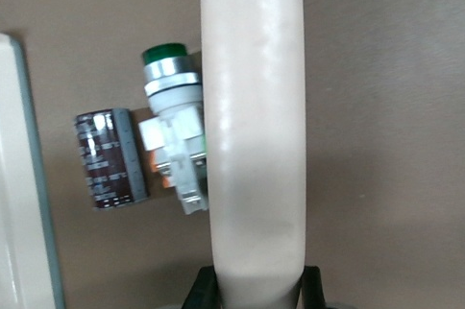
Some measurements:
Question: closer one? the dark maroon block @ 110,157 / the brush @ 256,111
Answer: the brush

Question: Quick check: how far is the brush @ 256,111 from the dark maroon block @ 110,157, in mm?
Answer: 107 mm

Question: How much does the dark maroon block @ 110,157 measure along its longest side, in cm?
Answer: 5.0 cm

